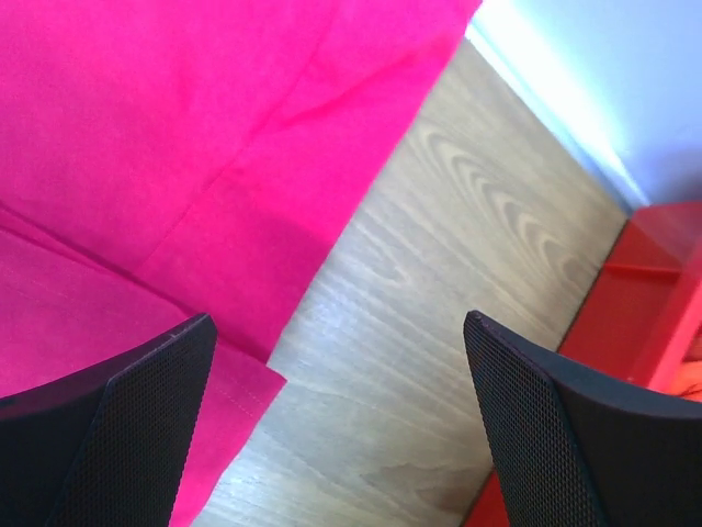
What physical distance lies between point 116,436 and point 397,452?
0.197 m

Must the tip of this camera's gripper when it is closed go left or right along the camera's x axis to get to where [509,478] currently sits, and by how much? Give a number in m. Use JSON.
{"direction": "right", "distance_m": 0.045}

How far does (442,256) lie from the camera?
0.829ft

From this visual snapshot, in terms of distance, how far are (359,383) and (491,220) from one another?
12.6cm

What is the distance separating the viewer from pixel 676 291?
0.765ft

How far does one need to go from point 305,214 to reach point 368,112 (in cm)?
6.1

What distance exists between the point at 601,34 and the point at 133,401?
28.1 cm

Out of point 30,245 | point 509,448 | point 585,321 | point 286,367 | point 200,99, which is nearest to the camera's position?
point 509,448

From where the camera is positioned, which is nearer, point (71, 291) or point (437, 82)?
point (71, 291)

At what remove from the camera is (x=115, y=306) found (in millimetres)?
182

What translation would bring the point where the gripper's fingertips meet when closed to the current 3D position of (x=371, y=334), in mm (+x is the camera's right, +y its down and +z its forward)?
(16, 18, 91)

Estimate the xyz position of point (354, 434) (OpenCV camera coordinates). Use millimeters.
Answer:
(0, 95, 242)

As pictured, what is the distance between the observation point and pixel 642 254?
10.98 inches

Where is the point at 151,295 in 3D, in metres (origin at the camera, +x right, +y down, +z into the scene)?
(-0.088, 0.013, 0.187)

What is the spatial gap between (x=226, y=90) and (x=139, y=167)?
51 millimetres

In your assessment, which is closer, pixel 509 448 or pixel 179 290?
pixel 509 448

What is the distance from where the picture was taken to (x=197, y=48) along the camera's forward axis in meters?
0.184

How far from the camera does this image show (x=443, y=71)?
0.241m

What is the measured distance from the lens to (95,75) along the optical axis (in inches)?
6.73

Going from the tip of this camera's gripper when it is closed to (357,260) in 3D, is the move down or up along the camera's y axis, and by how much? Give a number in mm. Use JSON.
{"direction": "up", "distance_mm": 22}

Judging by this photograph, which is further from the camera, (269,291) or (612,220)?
(612,220)

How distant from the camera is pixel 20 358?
17.2 centimetres

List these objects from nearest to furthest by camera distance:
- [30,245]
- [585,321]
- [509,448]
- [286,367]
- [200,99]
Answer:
[509,448]
[30,245]
[200,99]
[286,367]
[585,321]

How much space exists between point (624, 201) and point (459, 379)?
7.05 inches

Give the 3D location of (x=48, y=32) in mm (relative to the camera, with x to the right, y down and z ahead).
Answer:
(-117, -90, 164)

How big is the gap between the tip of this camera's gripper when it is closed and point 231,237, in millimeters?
77

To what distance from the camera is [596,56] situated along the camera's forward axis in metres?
0.249
